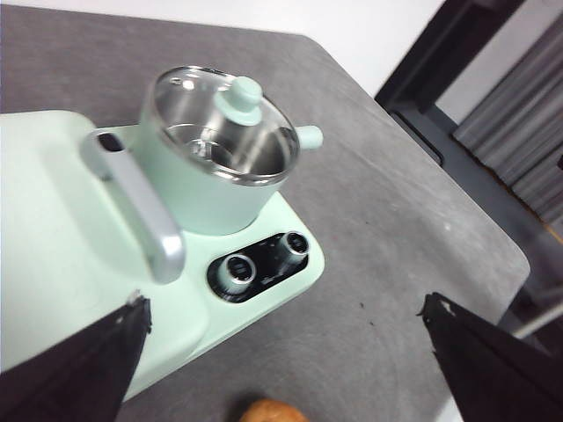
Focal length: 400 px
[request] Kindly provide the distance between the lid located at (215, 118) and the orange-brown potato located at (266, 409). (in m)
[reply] Roughly 0.275 m
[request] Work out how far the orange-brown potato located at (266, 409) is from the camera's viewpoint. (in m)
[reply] Roughly 0.363 m
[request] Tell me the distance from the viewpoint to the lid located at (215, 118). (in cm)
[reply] Roughly 38.7 cm
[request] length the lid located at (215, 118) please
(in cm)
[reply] Roughly 15.5 cm
